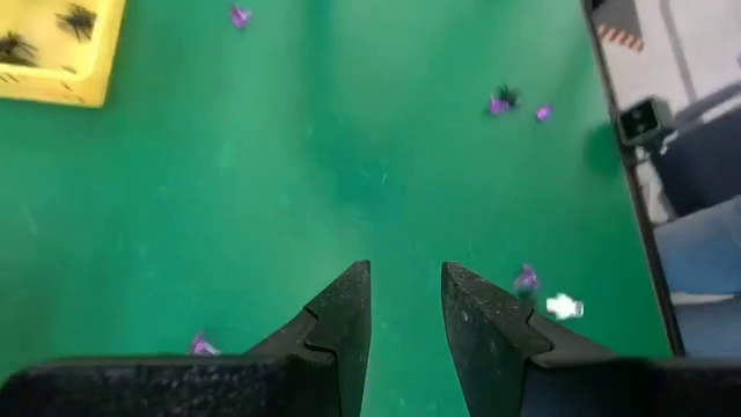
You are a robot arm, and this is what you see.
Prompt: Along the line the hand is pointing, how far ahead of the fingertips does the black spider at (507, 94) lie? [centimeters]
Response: The forward offset of the black spider at (507, 94) from the gripper's fingertips along the approach axis is 34.8 cm.

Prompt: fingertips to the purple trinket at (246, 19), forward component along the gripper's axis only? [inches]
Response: The remaining forward travel before the fingers are even with the purple trinket at (246, 19) is 11.7 in.

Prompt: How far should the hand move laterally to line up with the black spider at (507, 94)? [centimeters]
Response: Relative to the jaws, the side-to-side position of the black spider at (507, 94) is 14.1 cm right.

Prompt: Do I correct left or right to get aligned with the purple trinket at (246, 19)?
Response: To line up with the purple trinket at (246, 19), the gripper must shift left.

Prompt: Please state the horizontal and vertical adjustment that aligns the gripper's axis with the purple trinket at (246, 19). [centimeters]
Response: To center the purple trinket at (246, 19) on the tool axis, the gripper moves 13.2 cm left and 10.7 cm up.

